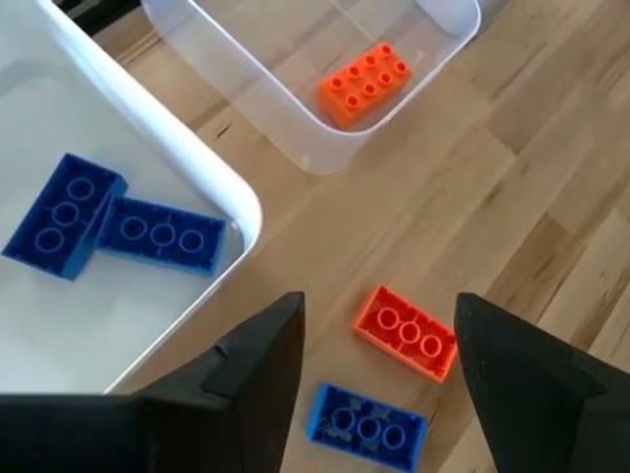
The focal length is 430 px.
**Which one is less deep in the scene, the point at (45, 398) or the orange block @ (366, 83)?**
point at (45, 398)

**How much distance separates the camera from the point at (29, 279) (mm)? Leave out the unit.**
253

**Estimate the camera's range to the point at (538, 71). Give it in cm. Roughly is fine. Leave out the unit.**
35

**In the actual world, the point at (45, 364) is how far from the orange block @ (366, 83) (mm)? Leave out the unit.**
259

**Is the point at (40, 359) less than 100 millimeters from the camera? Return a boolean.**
False

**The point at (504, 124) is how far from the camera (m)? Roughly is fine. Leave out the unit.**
0.33

